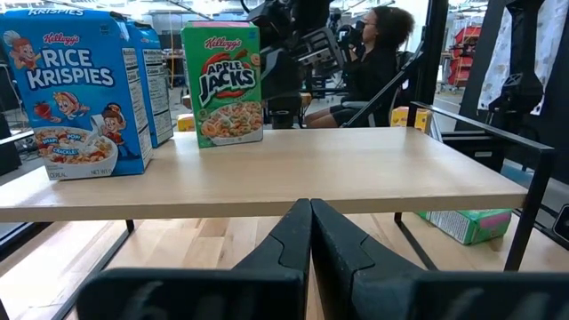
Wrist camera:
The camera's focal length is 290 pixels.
Compared with the gripper, is the green box at x=220, y=43 farther left?
=> yep
which way does the green box at x=220, y=43 need to move to get to the blue cereal box at x=68, y=45? left or right?
=> left
